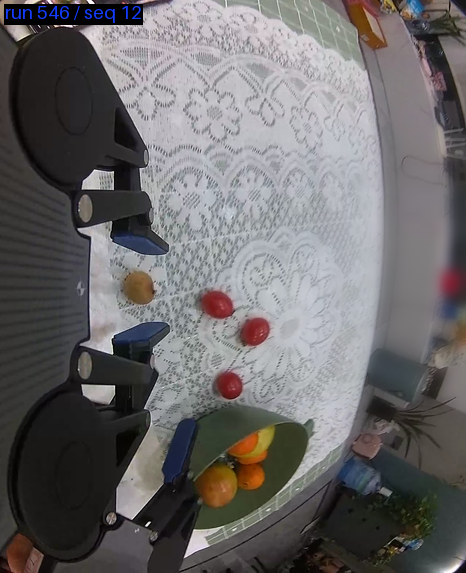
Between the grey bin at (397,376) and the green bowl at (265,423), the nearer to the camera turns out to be the green bowl.
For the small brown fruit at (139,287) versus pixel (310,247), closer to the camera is the small brown fruit at (139,287).
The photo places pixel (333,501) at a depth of 213.6 centimeters.
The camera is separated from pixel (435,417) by 138.4 centimeters.
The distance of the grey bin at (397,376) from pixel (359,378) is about 112.0 centimeters.
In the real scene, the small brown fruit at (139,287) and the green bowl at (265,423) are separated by 18.4 centimeters, point to point.
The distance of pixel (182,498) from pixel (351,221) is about 42.0 centimeters.
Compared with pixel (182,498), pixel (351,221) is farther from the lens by 24.4 centimeters.
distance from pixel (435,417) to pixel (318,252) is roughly 207.1 centimeters
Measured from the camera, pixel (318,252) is 35.3 centimeters away.
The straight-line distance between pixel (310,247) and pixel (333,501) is 326.4 centimeters.
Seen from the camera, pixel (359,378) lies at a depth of 53.4 centimeters.
